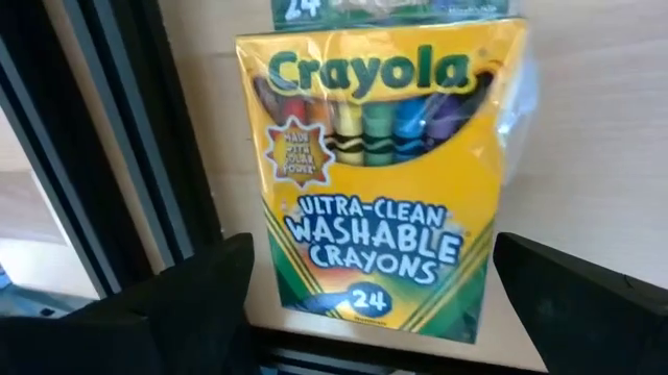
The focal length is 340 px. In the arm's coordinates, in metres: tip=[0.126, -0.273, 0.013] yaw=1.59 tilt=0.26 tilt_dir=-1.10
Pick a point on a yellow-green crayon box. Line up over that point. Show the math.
Yellow-green crayon box: pixel (381, 191)
Where the gripper would land: (368, 250)
Error right in the image ≈ 0.003 m
Error up in the image ≈ 0.023 m
Image right, in the arm's axes = (cos(yaw), sin(yaw)) = (cos(1.59), sin(1.59)) = (-0.019, 1.000)
Image up, in the arm's axes = (-sin(yaw), cos(yaw)) = (-1.000, -0.019)
Move = error right * image right + error up * image up = 0.003 * (-0.019, 1.000) + 0.023 * (-1.000, -0.019) = (-0.023, 0.003) m
New position = tip + move = (0.126, -0.273) + (-0.023, 0.003) = (0.103, -0.270) m
Length of the move = sqrt((-0.023)^2 + 0.003^2) = 0.023 m
Lined up already (within 0.02 m)? 0.023 >= 0.02, so no
